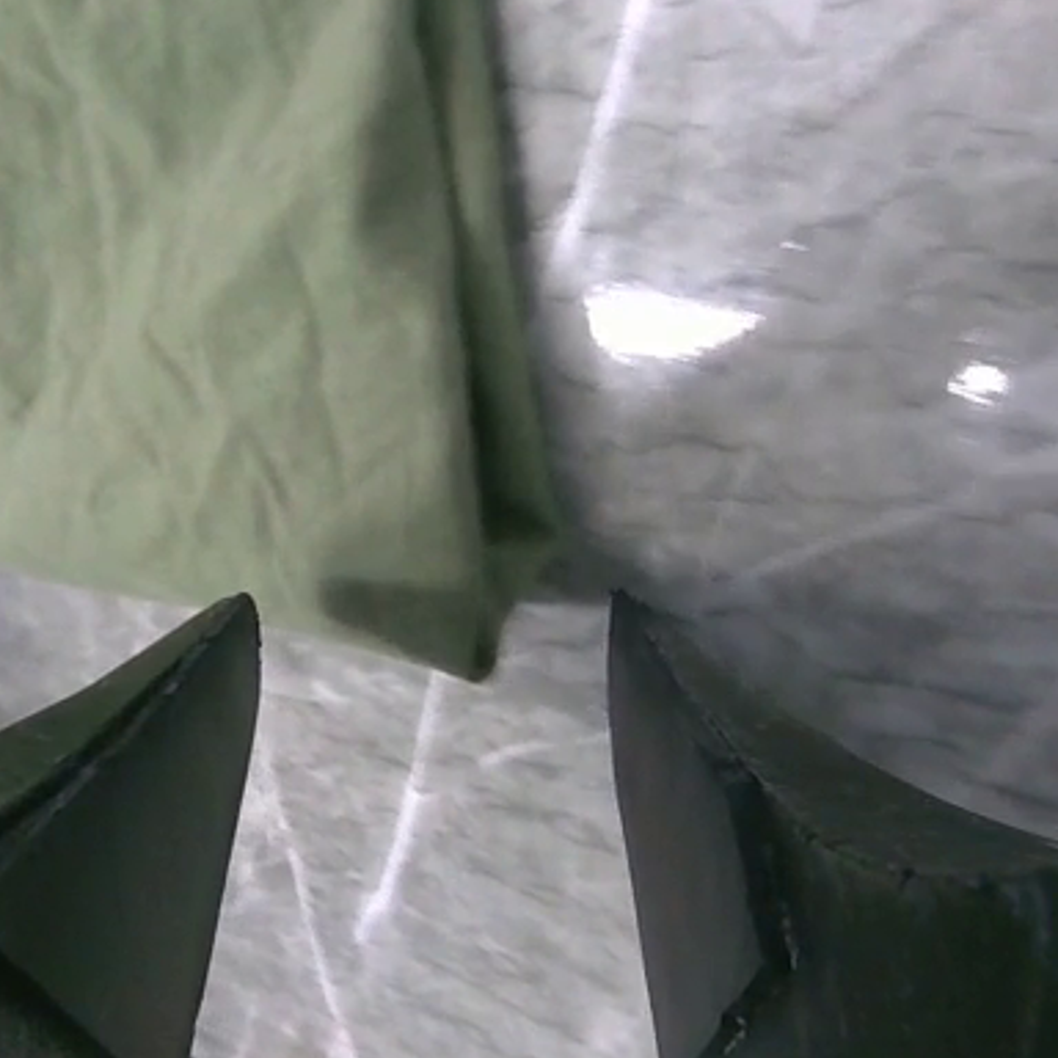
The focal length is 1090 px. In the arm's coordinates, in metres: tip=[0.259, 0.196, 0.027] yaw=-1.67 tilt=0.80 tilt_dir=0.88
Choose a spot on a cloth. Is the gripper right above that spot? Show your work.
Cloth: at (89, 144)
Spot straight below the gripper: (475, 595)
Gap right in the image ≈ -0.085 m
Gap up in the image ≈ 0.055 m
Image right, in the arm's axes = (cos(yaw), sin(yaw)) = (cos(-1.67), sin(-1.67)) = (-0.099, -0.995)
Image up, in the arm's axes = (-sin(yaw), cos(yaw)) = (0.995, -0.099)
Move = gap right × image right + gap up × image up = -0.085 × (-0.099, -0.995) + 0.055 × (0.995, -0.099) = (0.063, 0.079) m
Target = tip + move = (0.259, 0.196) + (0.063, 0.079) = (0.322, 0.275) m
Distance to move = √(0.063² + 0.079²) = 0.101 m
Lined up (within 0.02 m)? 0.101 ≥ 0.02, so no
